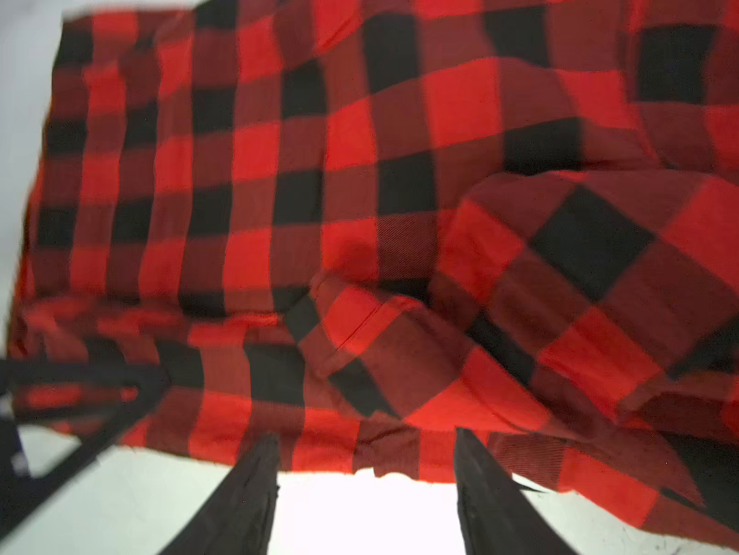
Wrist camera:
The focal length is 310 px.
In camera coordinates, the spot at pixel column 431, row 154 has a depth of 20.4cm.
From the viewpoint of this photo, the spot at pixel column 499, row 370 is 14.8cm away.
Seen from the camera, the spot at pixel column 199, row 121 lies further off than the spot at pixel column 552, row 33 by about 6.0cm.
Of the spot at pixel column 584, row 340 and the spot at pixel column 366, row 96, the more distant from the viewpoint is the spot at pixel column 366, row 96.
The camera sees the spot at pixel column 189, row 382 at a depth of 22.5cm.
